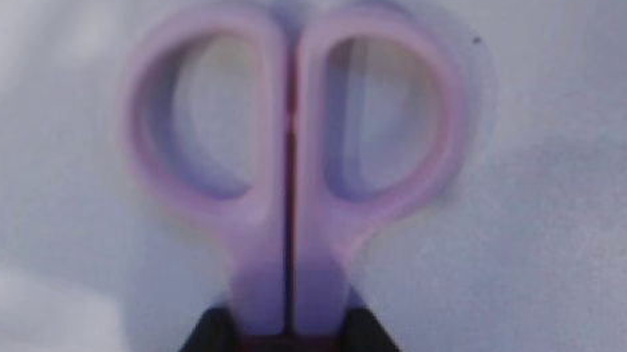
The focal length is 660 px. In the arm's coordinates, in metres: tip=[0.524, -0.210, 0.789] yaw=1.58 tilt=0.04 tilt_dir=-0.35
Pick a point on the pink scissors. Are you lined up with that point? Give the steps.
Pink scissors: pixel (291, 236)
Spot straight below the gripper: (282, 330)
Error right in the picture ≈ 0.002 m
Error up in the picture ≈ 0.023 m
Picture right, in the arm's axes = (cos(yaw), sin(yaw)) = (cos(1.58), sin(1.58)) = (-0.009, 1.000)
Picture up, in the arm's axes = (-sin(yaw), cos(yaw)) = (-1.000, -0.009)
Move = error right * picture right + error up * picture up = 0.002 * (-0.009, 1.000) + 0.023 * (-1.000, -0.009) = (-0.023, 0.002) m
Goal = tip + move = (0.524, -0.210) + (-0.023, 0.002) = (0.501, -0.208) m
Distance to move = sqrt((-0.023)^2 + 0.002^2) = 0.023 m
Lined up (within 0.02 m)? 0.023 >= 0.02, so no
